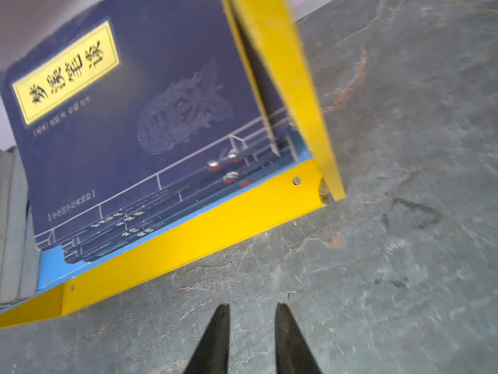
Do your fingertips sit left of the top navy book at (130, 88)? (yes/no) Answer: no
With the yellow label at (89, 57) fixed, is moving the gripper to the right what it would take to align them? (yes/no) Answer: no
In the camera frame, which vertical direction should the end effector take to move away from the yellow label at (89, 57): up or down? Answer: down
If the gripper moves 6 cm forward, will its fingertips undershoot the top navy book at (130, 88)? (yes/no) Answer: yes
